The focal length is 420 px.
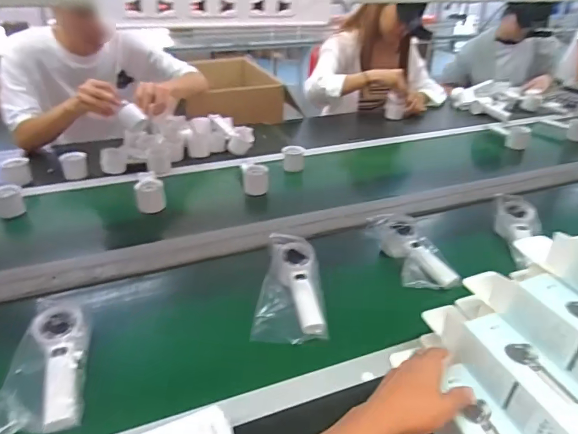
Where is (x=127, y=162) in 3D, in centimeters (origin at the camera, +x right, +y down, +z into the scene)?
(-42.8, -14.4, 112.0)

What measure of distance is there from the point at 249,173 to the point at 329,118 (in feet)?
3.05

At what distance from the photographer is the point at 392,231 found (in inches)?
31.08

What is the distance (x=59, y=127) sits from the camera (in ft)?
3.90

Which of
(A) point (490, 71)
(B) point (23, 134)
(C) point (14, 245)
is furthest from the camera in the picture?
(A) point (490, 71)

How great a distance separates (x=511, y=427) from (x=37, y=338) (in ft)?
1.90

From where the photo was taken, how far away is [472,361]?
491 millimetres

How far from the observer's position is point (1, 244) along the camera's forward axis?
99.4 centimetres

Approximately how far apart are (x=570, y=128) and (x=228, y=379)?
143.3cm

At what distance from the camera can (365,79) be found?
1500 millimetres

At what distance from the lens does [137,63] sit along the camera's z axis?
1.39 metres

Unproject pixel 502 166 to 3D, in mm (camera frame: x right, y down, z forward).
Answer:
(843, -199, 1666)

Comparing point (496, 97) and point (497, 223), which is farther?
point (496, 97)

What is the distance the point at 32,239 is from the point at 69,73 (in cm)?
56.2

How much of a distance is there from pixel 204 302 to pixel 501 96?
1.58m

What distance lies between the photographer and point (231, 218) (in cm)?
148.3

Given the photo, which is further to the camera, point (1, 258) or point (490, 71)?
point (490, 71)

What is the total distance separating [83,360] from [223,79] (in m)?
1.62

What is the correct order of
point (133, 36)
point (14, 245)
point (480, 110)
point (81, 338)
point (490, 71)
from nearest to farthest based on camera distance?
point (81, 338) → point (14, 245) → point (133, 36) → point (480, 110) → point (490, 71)

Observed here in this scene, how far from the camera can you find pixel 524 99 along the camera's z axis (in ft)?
5.74

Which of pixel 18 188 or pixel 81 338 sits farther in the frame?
pixel 18 188

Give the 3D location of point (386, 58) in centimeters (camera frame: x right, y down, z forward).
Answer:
(39.0, -63.4, 168.6)

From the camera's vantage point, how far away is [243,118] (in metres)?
1.55
